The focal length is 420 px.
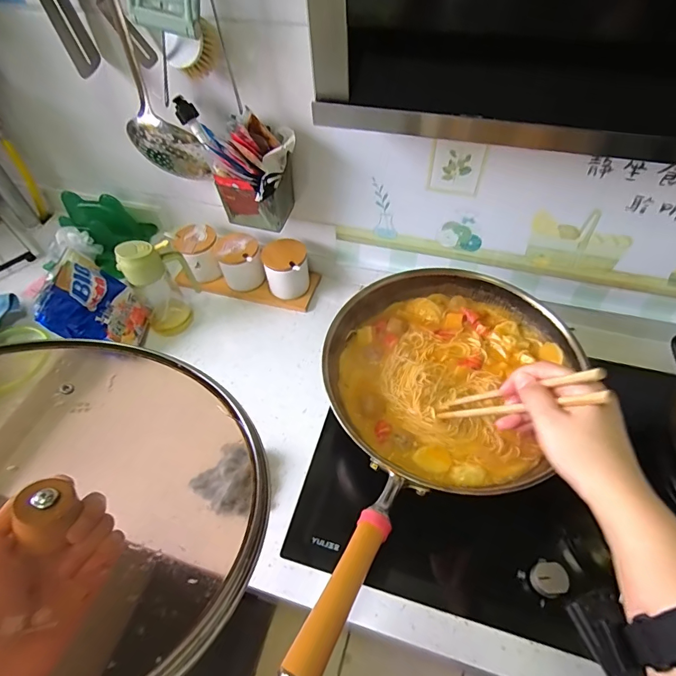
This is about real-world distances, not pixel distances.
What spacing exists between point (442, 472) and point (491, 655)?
214mm

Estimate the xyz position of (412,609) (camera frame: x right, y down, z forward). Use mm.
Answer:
(91, 331, 516)

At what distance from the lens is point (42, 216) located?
92.1cm

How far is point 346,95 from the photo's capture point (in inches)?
19.59

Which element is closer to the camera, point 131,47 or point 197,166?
point 131,47

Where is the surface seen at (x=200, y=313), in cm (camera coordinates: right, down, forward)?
(-26.3, -4.7, 80.7)

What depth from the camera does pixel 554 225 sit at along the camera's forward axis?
0.638 metres

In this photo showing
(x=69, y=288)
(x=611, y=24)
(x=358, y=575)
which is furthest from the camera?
(x=611, y=24)

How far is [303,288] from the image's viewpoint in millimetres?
800

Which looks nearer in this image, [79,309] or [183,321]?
[79,309]

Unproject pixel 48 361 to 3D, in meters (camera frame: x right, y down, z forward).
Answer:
(-0.461, 0.037, 0.674)

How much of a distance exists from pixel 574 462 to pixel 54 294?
698mm

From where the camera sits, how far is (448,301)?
25.71 inches

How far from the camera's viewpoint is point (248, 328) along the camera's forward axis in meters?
0.791

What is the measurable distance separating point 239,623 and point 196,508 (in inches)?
31.29

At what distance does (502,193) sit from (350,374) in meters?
0.350

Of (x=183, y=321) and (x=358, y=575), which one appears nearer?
(x=358, y=575)

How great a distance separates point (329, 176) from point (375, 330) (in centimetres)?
28.0

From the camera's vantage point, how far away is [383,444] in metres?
0.521

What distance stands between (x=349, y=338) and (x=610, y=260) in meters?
0.426

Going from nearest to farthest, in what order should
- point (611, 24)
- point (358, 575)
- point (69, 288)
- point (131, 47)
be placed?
point (358, 575) < point (131, 47) < point (69, 288) < point (611, 24)

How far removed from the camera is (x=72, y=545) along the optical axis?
1.076 ft

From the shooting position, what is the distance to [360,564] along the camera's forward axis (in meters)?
0.393
